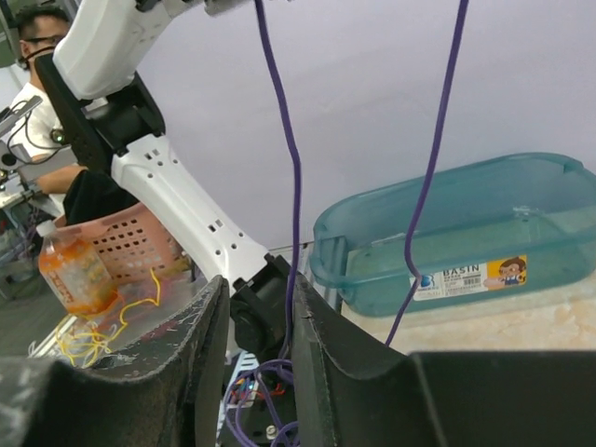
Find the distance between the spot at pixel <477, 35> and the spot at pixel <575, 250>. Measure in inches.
12.3 inches
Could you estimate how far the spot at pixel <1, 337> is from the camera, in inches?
100.9 inches
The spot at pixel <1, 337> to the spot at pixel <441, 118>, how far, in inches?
121.9 inches
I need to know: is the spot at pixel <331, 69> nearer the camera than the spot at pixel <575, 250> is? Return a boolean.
false
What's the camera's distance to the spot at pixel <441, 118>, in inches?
24.5 inches
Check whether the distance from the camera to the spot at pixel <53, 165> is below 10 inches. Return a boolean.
false
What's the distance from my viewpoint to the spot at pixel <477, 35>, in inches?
22.3 inches
